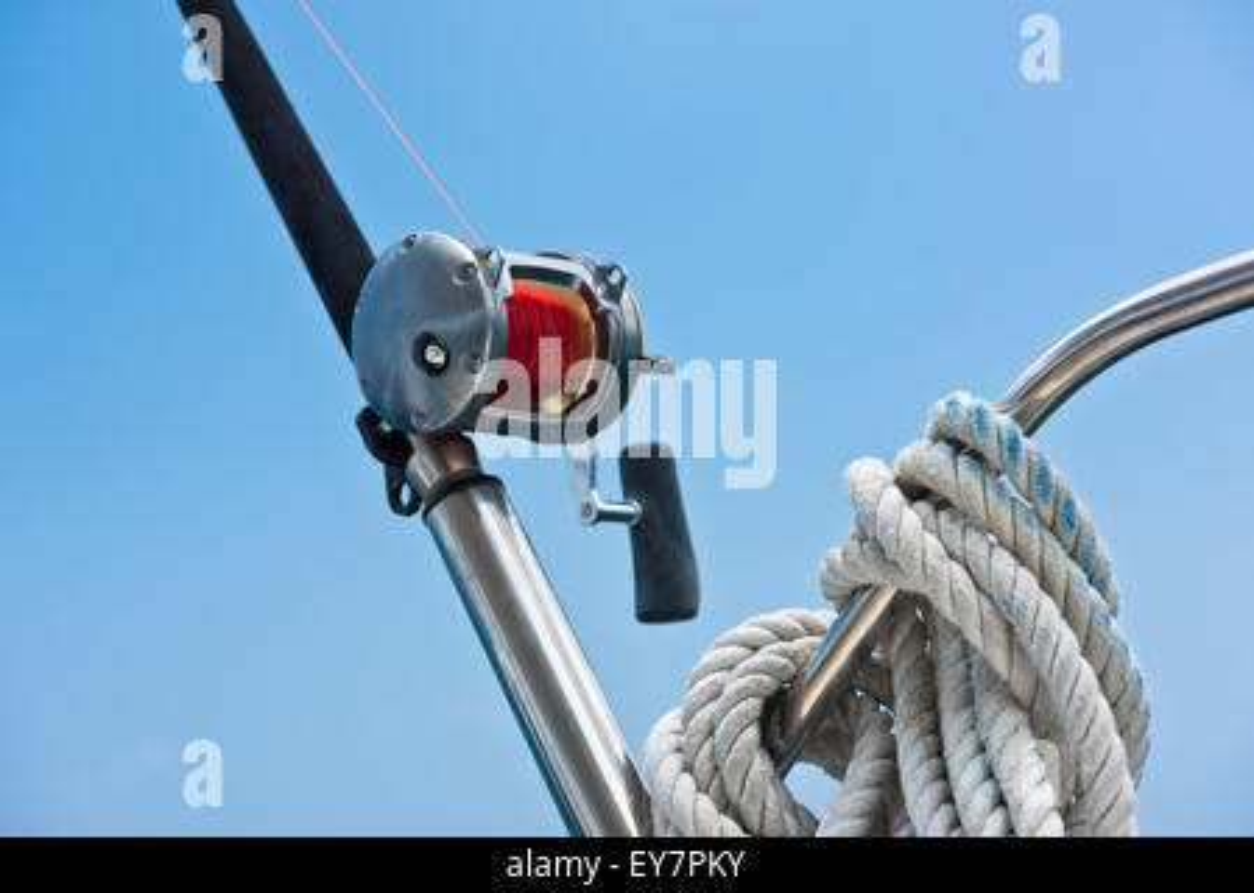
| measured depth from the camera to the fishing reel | 112 centimetres |
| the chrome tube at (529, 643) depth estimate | 101 centimetres |
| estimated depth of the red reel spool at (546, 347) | 114 centimetres |
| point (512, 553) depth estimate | 105 centimetres |
